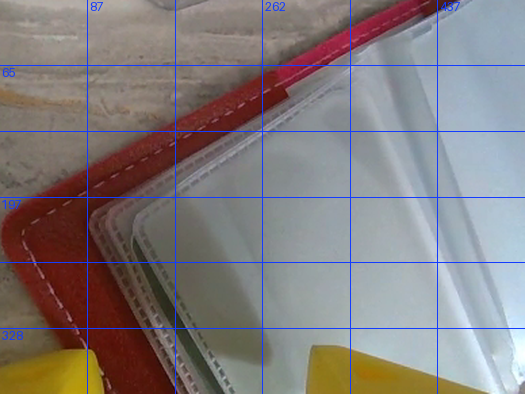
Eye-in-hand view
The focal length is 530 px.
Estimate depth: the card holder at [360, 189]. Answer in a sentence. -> I'd estimate 110 millimetres.
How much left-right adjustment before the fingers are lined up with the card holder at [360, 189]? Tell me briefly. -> Just about 33 millimetres to the right.
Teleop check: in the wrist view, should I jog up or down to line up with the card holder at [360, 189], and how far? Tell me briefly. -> 22 millimetres up relative to the gripper axis.
